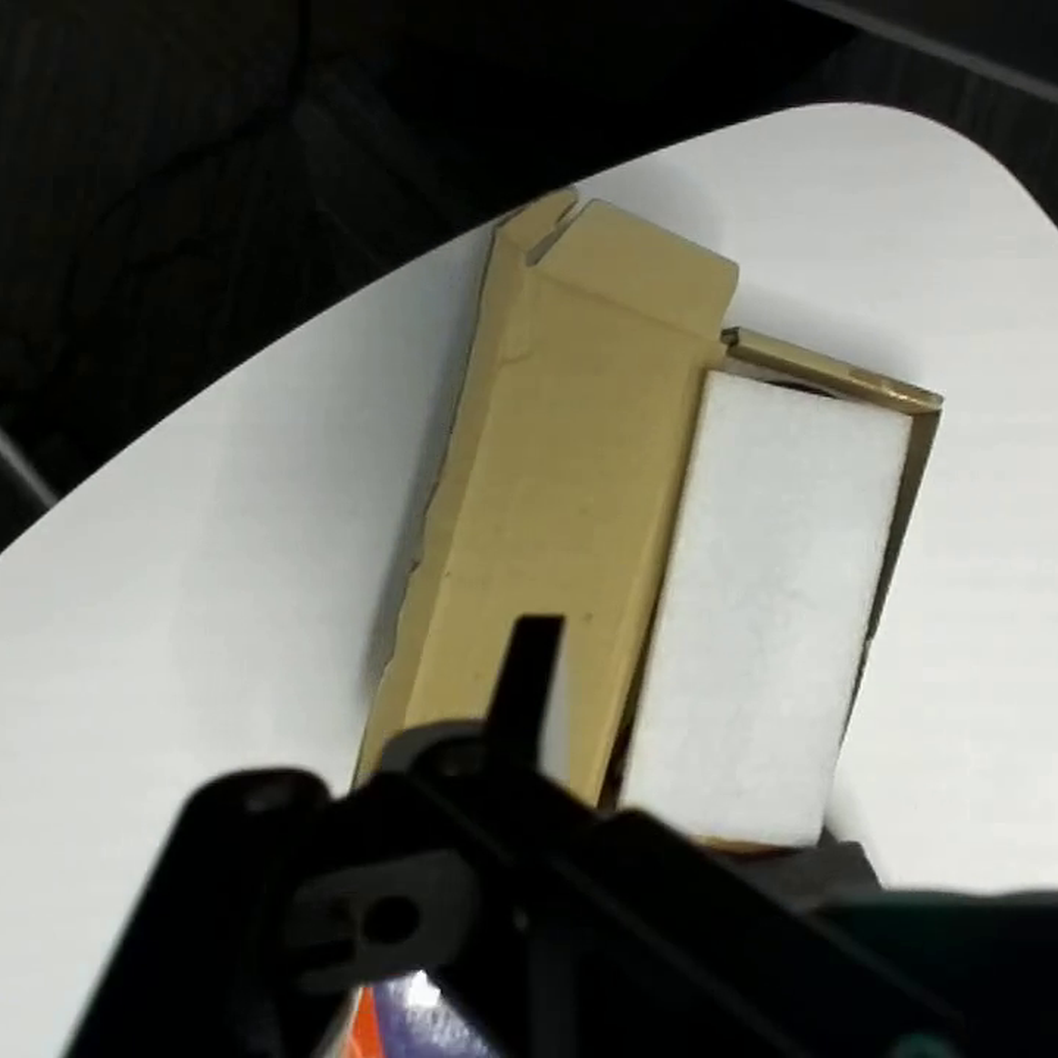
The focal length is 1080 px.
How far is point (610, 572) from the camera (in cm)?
51.6
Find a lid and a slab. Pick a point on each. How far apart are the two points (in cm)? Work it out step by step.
Lid: pixel (575, 469), depth ~ 49.4 cm
Slab: pixel (779, 601), depth ~ 54.1 cm
Offset across the image ~ 11.8 cm
Depth offset = 54.1 - 49.4 = 4.7 cm
Distance = sqrt(offset across the image**2 + depth offset**2) = sqrt(11.8**2 + 4.7**2) = 12.7 cm
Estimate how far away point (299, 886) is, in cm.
9.7
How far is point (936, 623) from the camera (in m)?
0.627
